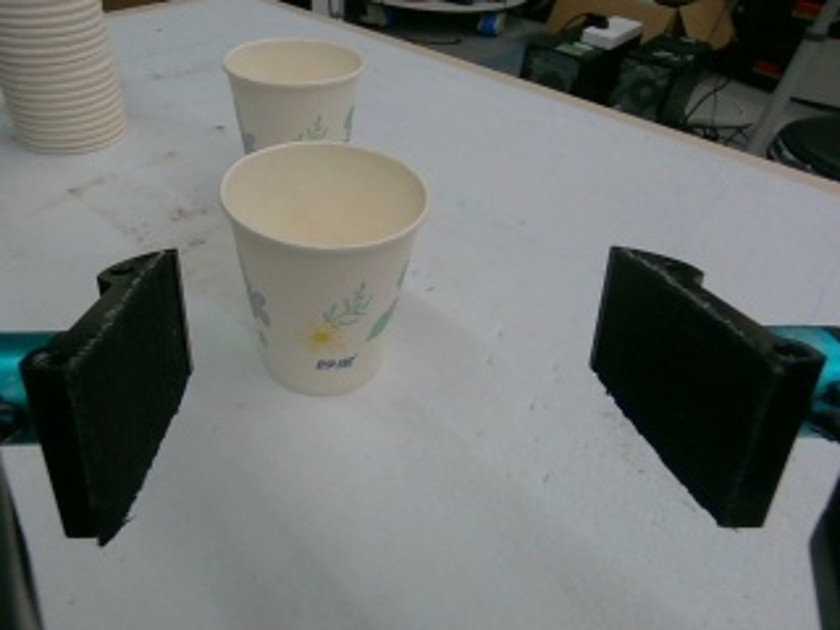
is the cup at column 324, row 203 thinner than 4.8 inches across Yes
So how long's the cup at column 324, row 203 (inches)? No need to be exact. 4 inches
